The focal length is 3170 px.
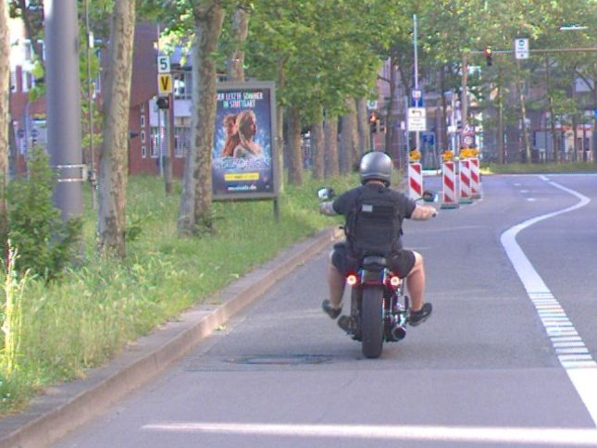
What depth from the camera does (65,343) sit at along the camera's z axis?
2029cm

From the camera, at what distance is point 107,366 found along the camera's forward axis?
21028mm

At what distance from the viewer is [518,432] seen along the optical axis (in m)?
18.1

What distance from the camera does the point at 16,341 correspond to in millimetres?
19599

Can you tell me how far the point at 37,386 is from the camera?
1775 centimetres

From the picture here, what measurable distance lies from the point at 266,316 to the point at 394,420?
12281 millimetres

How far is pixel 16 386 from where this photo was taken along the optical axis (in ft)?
57.4

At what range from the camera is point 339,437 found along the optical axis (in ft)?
58.5

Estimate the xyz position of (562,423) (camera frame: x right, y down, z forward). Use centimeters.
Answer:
(155, 117, 1862)

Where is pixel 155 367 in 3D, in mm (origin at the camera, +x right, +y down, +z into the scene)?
(-994, 987, 22170)

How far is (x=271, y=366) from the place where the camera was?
24432mm

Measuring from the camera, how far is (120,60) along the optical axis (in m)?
36.2

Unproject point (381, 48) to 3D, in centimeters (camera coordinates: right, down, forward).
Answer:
(181, -380, 6930)
